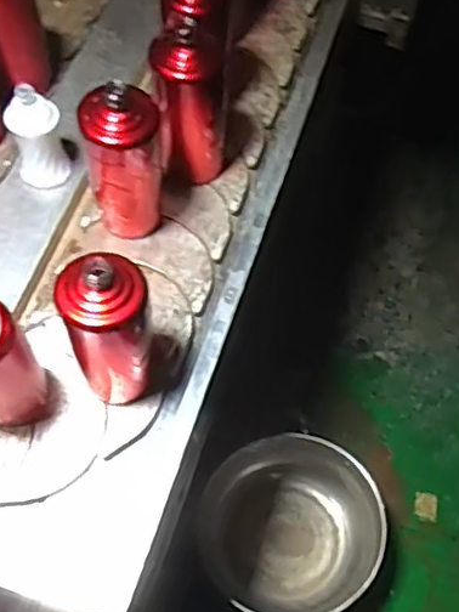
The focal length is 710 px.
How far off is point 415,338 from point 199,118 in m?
0.938

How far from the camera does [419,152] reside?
173.3 centimetres

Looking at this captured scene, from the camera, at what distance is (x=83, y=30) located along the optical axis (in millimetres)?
1089

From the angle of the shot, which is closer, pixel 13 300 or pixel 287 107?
pixel 13 300

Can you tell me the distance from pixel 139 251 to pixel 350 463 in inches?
23.35

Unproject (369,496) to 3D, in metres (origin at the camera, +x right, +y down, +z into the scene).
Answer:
(0.251, 0.339, 1.232)

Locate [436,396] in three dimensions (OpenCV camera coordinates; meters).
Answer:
(0.459, 0.200, 1.543)

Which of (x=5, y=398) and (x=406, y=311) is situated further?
(x=406, y=311)

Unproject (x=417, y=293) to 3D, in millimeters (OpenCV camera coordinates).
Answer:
(459, -30, 1733)

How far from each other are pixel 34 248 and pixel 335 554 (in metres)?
0.799

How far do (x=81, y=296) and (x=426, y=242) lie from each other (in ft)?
4.182

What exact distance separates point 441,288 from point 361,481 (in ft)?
2.346

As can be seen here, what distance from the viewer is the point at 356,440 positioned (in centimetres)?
153.5

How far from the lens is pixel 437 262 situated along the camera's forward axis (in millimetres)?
1782

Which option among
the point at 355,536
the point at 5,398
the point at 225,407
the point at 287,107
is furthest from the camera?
the point at 225,407

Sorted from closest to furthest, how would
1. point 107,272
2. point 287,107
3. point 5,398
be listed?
point 107,272, point 5,398, point 287,107

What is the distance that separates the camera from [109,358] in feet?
2.448

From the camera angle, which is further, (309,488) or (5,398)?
(309,488)

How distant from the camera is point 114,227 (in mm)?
896

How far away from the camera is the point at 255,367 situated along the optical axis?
1675mm

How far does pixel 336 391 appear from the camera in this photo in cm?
159.5

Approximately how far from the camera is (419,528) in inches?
54.66

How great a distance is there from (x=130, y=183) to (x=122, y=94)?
0.332ft
